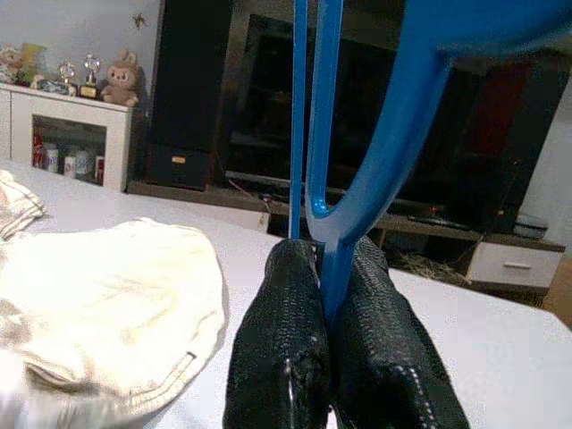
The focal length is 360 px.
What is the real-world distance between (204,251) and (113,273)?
12.1 centimetres

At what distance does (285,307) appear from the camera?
0.064 m

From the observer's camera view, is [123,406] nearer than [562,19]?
No

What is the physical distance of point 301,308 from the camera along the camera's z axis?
0.064 m

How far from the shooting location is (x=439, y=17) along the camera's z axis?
0.206 ft

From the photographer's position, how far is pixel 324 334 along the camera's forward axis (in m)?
0.062

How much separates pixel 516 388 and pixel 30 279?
1.613 ft

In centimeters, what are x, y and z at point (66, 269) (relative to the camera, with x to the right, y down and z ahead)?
(-23.6, 6.4, 39.3)

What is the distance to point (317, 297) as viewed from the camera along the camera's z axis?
6.9 centimetres

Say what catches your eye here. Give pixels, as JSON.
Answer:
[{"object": "blue hanger", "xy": [319, 161]}]

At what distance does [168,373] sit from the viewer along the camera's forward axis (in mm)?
271

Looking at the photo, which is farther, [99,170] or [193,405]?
[99,170]

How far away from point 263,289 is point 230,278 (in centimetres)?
41.9

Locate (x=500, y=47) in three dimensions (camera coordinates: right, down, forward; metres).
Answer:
(0.038, -0.029, 0.063)

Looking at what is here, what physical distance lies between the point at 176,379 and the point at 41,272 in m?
0.209

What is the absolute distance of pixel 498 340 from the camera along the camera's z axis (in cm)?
45.4

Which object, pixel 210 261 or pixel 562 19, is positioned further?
pixel 210 261

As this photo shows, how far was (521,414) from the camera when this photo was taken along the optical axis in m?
0.321
